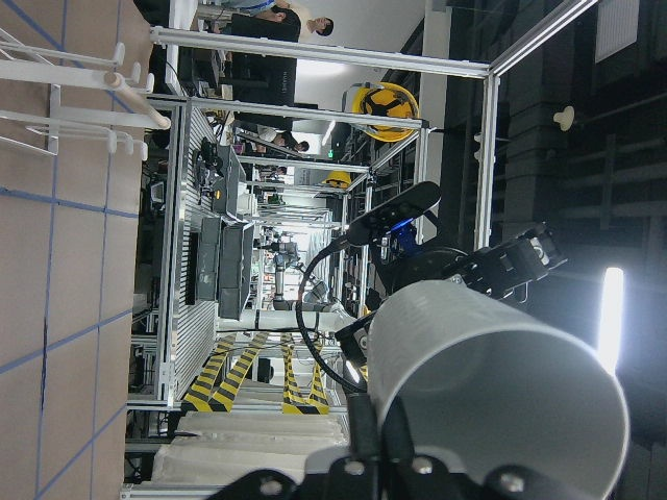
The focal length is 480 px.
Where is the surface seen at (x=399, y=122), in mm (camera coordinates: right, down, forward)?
(249, -510, 1901)

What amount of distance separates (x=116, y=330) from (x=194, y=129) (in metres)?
1.07

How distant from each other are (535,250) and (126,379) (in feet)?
3.92

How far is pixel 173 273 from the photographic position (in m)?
1.79

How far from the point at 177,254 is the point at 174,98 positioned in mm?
590

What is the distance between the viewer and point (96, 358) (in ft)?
3.32

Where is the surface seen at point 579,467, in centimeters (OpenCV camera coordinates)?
(8.1, 7.2, 16.1)

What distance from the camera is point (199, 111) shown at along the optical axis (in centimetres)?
201.4

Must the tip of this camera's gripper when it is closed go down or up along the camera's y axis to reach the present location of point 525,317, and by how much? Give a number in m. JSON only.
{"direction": "up", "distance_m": 0.037}

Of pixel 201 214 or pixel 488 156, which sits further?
pixel 201 214

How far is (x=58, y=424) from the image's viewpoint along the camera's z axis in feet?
2.78

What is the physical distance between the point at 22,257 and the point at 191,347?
1.61 metres

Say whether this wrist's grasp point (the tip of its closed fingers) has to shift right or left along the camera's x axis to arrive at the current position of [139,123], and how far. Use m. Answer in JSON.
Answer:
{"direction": "left", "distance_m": 0.315}

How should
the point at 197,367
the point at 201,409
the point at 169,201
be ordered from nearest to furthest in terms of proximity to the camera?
the point at 169,201 → the point at 201,409 → the point at 197,367

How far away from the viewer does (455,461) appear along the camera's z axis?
19.1cm

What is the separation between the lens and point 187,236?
1.93 metres

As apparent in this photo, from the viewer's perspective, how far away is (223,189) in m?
2.31

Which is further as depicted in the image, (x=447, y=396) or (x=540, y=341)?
(x=447, y=396)

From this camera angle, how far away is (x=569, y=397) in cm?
16.9

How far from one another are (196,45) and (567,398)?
1306 millimetres

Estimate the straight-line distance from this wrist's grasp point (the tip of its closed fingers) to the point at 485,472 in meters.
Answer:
0.06

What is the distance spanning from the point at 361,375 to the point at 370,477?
0.17 metres

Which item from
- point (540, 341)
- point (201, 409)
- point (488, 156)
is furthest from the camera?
point (201, 409)

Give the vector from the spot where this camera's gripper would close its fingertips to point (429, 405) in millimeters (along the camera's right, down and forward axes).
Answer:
(30, 12, 59)

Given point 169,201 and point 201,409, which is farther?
point 201,409

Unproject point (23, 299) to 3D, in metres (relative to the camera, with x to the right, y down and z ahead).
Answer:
(-0.455, 0.069, 0.701)

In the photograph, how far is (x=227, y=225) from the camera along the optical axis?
226.3 centimetres
